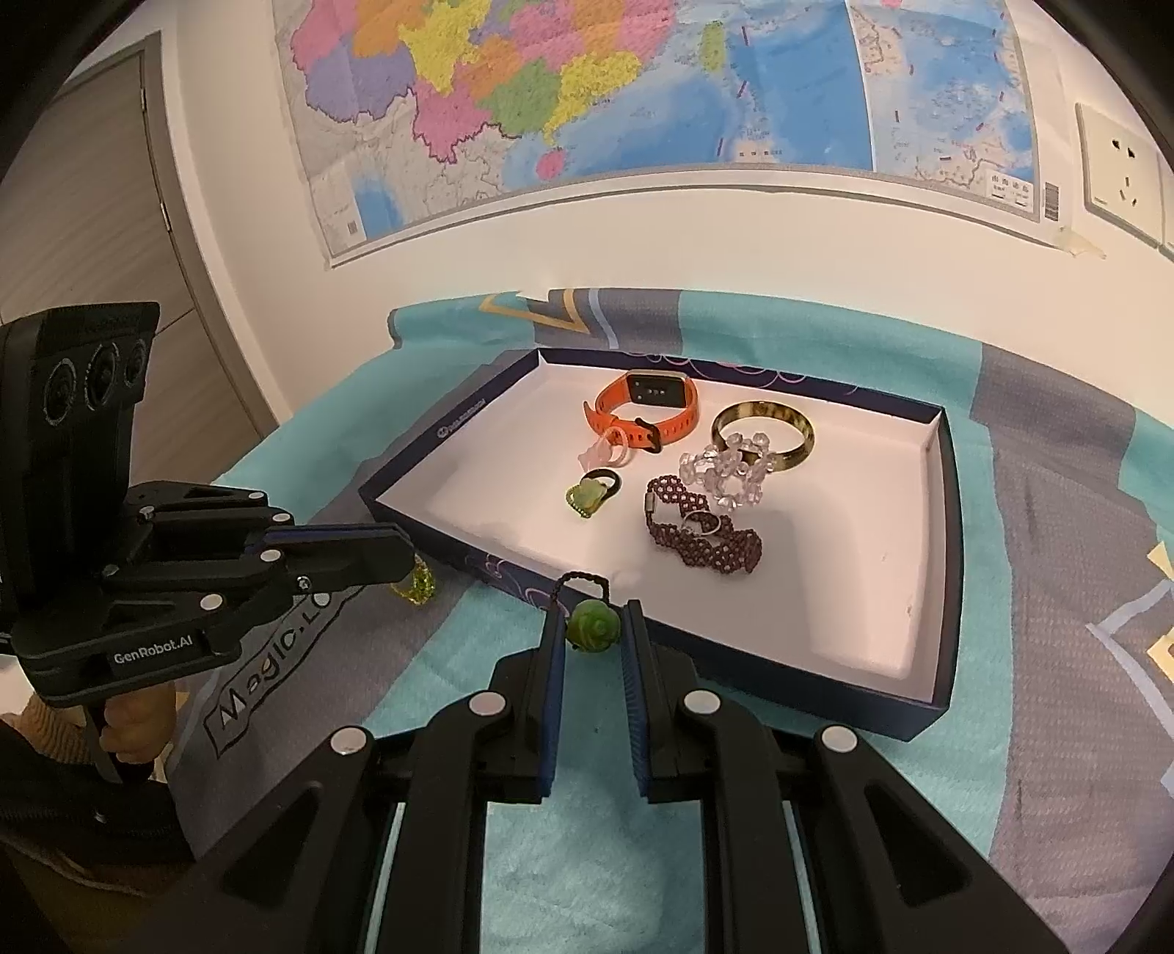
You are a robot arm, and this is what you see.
Q: how wide the orange watch at (654, 389) is?
A: About 7.1 cm
Q: Say which is more distant from the camera: the orange watch at (654, 389) or the green rose bead at (593, 627).
A: The orange watch
Q: Tell me the distance between the orange watch at (654, 389) and the green rose bead at (593, 627).
A: About 20.4 cm
